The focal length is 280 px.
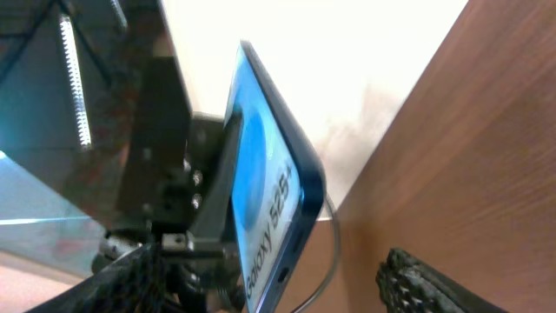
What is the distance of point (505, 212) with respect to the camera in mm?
313

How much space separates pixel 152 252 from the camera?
88 mm

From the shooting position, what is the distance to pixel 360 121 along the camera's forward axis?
0.551m

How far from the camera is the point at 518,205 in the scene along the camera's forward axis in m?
0.297

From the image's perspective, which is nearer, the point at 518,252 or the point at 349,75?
the point at 518,252

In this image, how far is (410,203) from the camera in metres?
0.502

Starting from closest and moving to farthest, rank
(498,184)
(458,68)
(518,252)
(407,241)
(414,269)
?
(414,269) < (518,252) < (498,184) < (458,68) < (407,241)

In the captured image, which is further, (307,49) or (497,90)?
(307,49)

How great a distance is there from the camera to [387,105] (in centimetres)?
52.0

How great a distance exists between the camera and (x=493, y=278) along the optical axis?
1.084 ft

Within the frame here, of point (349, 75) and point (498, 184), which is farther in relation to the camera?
point (349, 75)

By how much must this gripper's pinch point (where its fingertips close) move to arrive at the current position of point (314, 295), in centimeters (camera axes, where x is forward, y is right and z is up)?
(73.4, 11.4, -37.7)

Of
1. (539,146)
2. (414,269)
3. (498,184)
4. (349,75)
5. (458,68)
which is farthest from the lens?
(349,75)

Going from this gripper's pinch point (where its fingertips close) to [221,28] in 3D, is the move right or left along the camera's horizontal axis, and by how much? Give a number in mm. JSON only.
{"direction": "left", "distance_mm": 71}

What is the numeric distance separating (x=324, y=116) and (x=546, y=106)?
1.033 feet

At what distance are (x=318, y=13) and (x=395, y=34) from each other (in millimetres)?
119

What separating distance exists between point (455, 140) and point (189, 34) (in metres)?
0.388

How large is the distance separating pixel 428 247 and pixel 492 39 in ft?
1.023

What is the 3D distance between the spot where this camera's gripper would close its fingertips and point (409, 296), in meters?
0.041

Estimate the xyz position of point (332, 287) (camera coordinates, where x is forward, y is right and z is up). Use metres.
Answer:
(0.852, 0.172, -0.399)

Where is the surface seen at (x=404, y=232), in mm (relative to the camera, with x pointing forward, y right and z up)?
(525, 241, -144)

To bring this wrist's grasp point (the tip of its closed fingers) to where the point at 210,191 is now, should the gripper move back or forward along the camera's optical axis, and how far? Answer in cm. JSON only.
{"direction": "forward", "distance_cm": 8.4}

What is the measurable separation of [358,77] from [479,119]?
0.593 ft

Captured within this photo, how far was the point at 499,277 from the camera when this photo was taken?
0.322m

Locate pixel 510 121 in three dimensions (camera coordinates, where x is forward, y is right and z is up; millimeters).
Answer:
(303, 255, 37)

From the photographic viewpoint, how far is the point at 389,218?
0.582 metres

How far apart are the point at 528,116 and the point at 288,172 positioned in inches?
12.60
